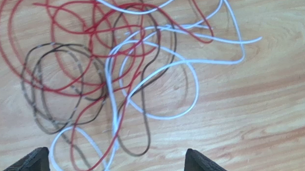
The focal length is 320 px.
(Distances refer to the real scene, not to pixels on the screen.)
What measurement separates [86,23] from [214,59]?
0.139m

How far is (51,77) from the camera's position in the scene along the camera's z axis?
0.318m

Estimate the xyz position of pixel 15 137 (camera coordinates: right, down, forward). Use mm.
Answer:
(-142, 54, 314)

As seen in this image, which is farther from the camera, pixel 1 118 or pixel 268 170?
pixel 268 170

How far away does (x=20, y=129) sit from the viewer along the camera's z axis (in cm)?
31.4

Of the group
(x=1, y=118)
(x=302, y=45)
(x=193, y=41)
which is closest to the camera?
(x=1, y=118)

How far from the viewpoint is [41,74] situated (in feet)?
1.032

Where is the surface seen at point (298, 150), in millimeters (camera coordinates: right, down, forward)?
(167, 76, 376)

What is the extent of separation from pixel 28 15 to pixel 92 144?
146 millimetres

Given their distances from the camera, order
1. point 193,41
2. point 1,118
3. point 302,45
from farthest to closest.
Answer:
point 302,45 → point 193,41 → point 1,118

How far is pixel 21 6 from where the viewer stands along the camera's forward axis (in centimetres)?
30.9

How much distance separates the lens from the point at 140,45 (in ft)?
1.096

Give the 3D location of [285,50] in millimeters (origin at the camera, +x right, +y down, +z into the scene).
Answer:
(143, -37, 365)

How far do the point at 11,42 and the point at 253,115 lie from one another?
10.57 inches

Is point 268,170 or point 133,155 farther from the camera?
point 268,170

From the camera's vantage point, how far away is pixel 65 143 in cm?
32.4

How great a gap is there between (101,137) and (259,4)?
0.714ft

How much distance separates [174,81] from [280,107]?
12.5 cm

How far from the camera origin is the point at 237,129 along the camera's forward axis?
360mm

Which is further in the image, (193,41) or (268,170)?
(268,170)

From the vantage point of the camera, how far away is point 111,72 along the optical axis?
12.83 inches

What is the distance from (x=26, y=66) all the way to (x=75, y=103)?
6.2 centimetres

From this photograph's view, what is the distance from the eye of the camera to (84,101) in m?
0.326
